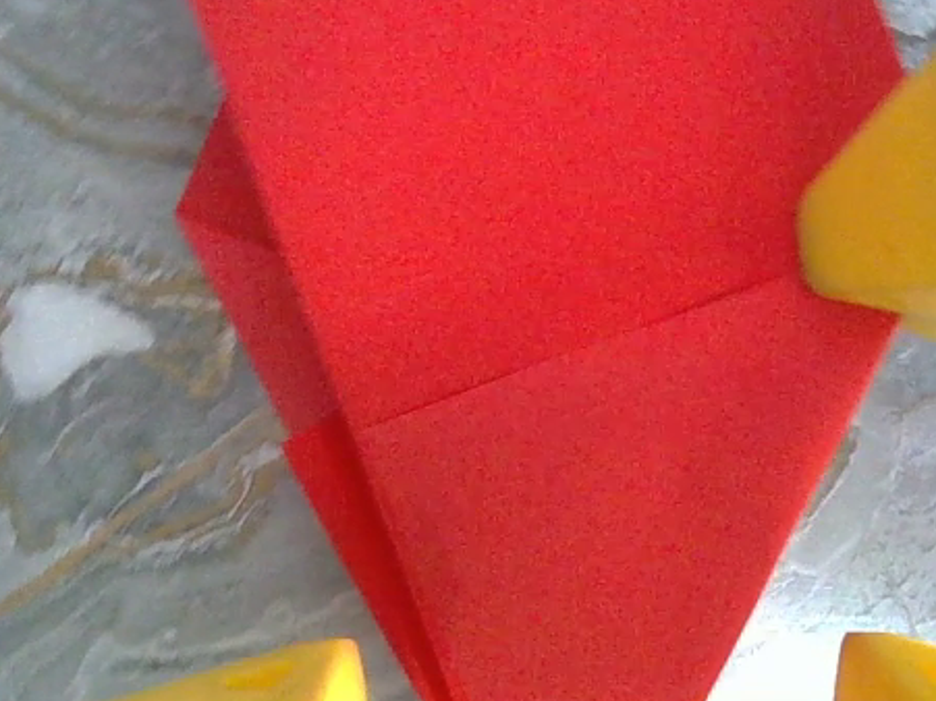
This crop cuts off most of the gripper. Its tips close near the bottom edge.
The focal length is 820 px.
What's the vertical misalignment between the gripper heading and the red paper seen at (534, 291), seen in the wrist cam? (Unit: centimetres) Digits only. Use signs: + is down.
-3.0
Along the approach direction, how far is the red paper seen at (534, 291) past the fingertips? (Unit: centimetres) Digits only.
4.7
For the red paper seen at (534, 291), what's the left/right correction for the gripper? (Unit: centimetres) Digits only. Use signs: + is left.
0.9
